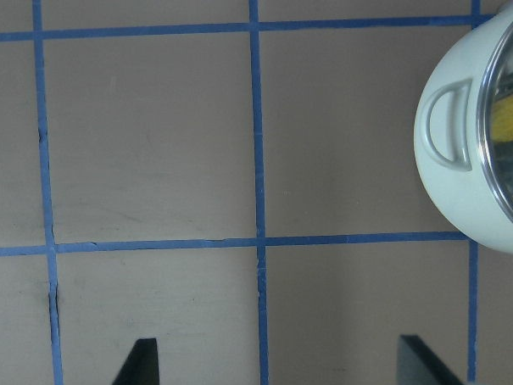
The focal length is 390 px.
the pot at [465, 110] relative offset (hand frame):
Right 16.5 cm; up 11.6 cm; forward 16.6 cm
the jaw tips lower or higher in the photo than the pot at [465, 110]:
Lower
